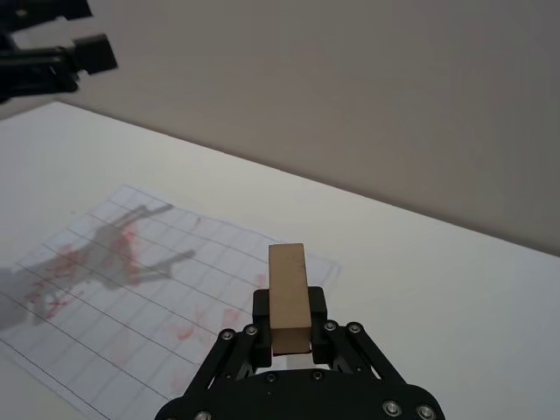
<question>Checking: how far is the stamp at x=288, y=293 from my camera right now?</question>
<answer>15.8 cm</answer>
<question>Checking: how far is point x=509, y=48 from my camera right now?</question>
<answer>25.7 cm</answer>
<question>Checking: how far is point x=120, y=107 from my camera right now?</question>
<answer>56.8 cm</answer>
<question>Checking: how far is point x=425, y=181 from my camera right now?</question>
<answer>36.4 cm</answer>
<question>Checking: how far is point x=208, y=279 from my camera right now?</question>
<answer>33.5 cm</answer>
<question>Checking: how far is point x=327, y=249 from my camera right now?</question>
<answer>35.3 cm</answer>
